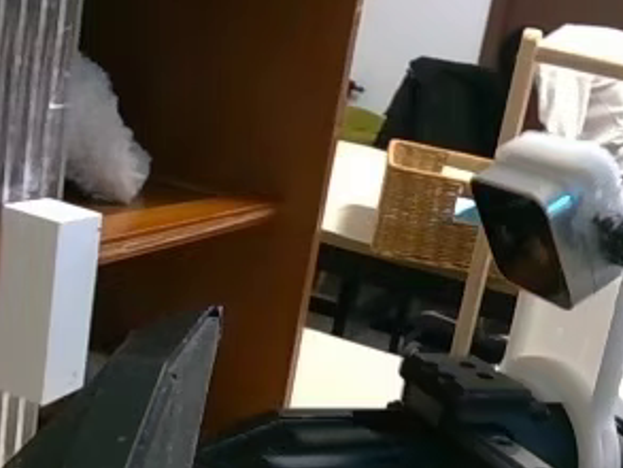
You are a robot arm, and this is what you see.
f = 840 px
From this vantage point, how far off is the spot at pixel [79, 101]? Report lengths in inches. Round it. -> 15 inches
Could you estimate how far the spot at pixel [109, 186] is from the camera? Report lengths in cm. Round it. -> 40 centimetres
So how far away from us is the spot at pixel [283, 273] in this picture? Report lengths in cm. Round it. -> 49 centimetres
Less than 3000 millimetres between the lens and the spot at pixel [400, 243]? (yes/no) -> yes
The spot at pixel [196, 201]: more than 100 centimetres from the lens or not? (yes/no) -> no
